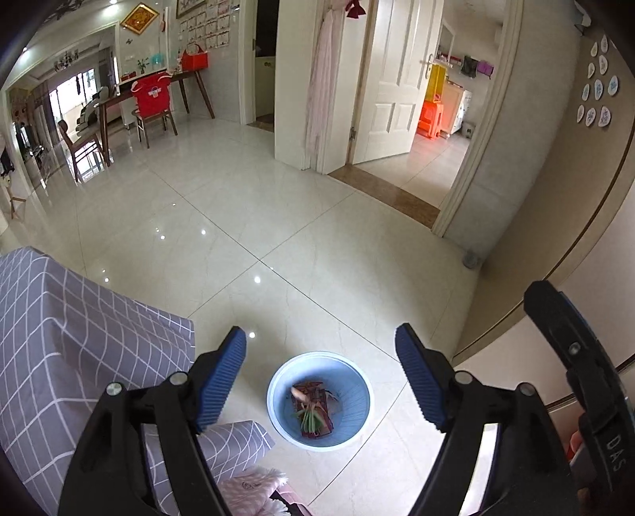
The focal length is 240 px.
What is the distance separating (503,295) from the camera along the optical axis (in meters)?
0.647

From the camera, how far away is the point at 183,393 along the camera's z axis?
6.7cm

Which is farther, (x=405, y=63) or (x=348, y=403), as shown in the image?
(x=405, y=63)

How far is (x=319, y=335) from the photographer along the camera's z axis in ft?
2.806

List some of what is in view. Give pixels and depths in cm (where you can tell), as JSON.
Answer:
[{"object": "bin", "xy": [318, 401], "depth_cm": 65.6}, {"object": "checked cloth", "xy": [79, 337]}, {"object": "floor", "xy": [246, 222], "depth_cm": 120.3}]

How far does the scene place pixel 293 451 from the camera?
0.588m

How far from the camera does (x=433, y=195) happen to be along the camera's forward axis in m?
1.592

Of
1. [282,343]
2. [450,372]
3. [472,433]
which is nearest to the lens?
[472,433]

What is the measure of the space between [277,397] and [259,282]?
0.519m

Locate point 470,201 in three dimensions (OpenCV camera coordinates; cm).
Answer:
(76.4, -33.2, 105.2)

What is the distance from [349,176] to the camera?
5.245ft

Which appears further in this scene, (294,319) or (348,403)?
(294,319)

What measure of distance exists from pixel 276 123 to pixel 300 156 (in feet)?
0.988

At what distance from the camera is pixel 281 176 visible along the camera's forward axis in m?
1.521

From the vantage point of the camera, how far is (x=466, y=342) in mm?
758

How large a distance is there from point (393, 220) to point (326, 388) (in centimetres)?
97.9

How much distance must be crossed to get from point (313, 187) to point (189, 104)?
2.733 metres

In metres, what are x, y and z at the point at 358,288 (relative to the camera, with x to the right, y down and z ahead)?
(0.159, 0.094, 1.004)
